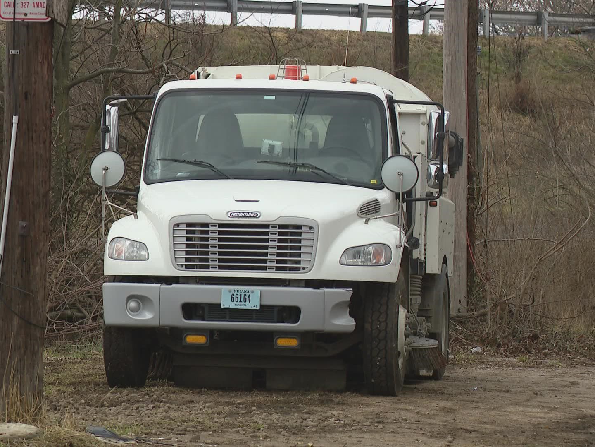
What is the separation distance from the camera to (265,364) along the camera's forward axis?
60.7 ft

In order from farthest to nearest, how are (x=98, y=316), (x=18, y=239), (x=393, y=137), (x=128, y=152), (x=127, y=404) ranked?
(x=128, y=152)
(x=98, y=316)
(x=393, y=137)
(x=127, y=404)
(x=18, y=239)

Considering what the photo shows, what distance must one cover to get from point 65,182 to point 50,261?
346 cm

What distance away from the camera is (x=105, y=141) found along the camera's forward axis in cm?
1874

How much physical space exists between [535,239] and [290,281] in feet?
47.9

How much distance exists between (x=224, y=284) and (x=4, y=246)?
3.80m

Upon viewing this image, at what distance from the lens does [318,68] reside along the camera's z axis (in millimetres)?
22678

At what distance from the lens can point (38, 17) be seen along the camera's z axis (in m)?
13.6

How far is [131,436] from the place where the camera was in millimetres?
13471

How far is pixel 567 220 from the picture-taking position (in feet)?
125

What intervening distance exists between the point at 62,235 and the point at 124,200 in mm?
4567

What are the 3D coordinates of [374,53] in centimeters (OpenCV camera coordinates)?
(157, -346, 4559)

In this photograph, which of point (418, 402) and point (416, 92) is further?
point (416, 92)

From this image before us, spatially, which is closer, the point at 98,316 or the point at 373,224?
the point at 373,224

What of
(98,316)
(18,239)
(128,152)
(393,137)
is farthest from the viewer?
(128,152)

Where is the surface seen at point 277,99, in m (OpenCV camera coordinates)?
(-0.18, -1.08, 19.50)

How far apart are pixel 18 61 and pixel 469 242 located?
18888mm

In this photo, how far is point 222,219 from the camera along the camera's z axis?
17353mm

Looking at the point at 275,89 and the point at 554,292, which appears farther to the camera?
the point at 554,292

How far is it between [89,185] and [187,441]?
56.9 feet

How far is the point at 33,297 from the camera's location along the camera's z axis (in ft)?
45.3

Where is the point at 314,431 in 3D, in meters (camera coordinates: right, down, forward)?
(0.11, 1.35, 14.53)

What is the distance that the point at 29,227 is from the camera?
45.0 ft
